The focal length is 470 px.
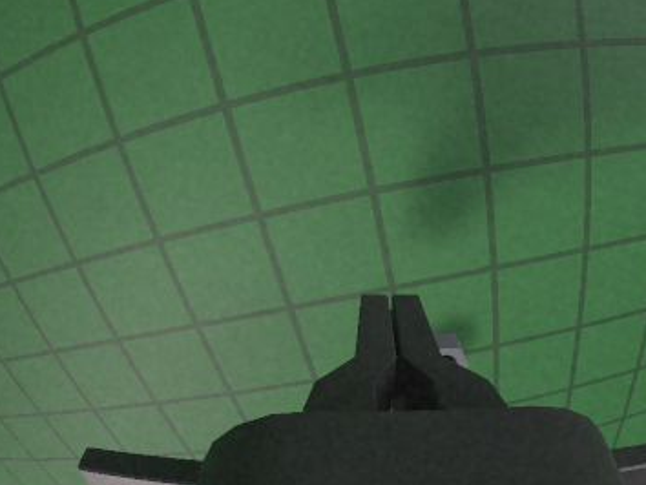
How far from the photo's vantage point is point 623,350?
0.162 m

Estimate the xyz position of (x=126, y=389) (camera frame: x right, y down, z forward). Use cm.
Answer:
(-8.1, 5.9, 17.3)

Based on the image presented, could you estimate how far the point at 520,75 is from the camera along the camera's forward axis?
4.59 inches

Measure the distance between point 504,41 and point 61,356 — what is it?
0.193m

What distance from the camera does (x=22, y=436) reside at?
194mm

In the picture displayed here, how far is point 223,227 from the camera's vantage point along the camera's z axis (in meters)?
0.140

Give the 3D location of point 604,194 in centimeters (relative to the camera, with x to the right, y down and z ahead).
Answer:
(9.1, -1.7, 13.1)

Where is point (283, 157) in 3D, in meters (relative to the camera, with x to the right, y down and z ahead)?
(-0.011, -0.024, 0.130)

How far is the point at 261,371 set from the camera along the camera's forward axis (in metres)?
0.166

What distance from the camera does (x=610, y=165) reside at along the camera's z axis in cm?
12.7

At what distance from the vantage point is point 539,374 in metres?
0.167

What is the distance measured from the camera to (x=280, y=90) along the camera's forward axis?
4.76 inches

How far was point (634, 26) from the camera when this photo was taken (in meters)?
0.106
